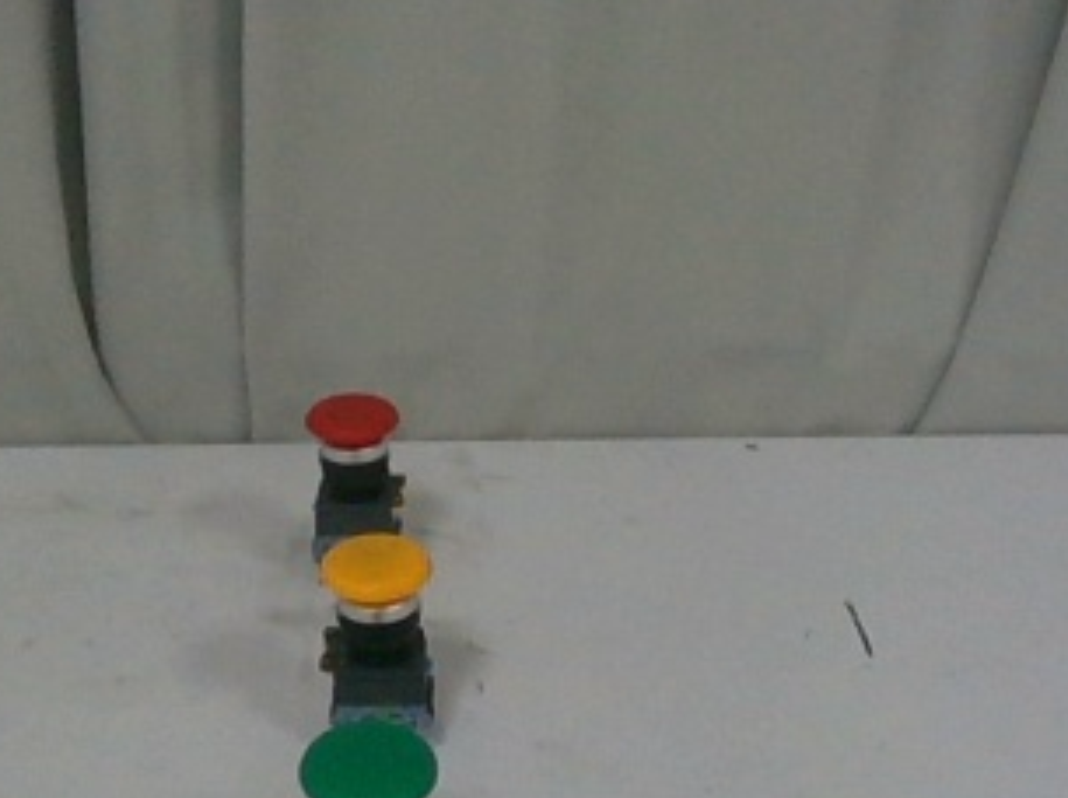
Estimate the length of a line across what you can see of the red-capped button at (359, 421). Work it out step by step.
Real size ≈ 3.7 cm
Edges: (306, 421), (397, 421)
Size in pixels = 397 - 306 = 91 px
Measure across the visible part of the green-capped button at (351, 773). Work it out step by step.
Real size ≈ 3.7 cm
Edges: (302, 773), (435, 773)
Size in pixels = 435 - 302 = 133 px
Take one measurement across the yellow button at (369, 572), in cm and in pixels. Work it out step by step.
Real size ≈ 3.5 cm
Edges: (323, 572), (428, 572)
Size in pixels = 428 - 323 = 105 px
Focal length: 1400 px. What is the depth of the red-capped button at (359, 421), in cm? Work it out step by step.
Depth = focal length · real size / size in pixels = 1400 · 3.7 / 91 = 56.9 cm
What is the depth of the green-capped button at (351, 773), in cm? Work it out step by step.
Depth = focal length · real size / size in pixels = 1400 · 3.7 / 133 = 38.9 cm
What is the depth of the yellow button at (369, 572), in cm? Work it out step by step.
Depth = focal length · real size / size in pixels = 1400 · 3.5 / 105 = 46.7 cm
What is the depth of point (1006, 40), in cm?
57.6
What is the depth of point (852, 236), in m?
0.631
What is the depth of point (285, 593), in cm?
59.9
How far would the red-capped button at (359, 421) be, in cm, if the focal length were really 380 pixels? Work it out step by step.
Depth = focal length · real size / size in pixels = 380 · 3.7 / 91 = 15.5 cm
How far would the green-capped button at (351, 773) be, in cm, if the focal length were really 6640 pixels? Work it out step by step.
Depth = focal length · real size / size in pixels = 6640 · 3.7 / 133 = 184.7 cm
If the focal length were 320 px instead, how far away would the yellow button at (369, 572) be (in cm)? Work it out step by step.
Depth = focal length · real size / size in pixels = 320 · 3.5 / 105 = 10.7 cm
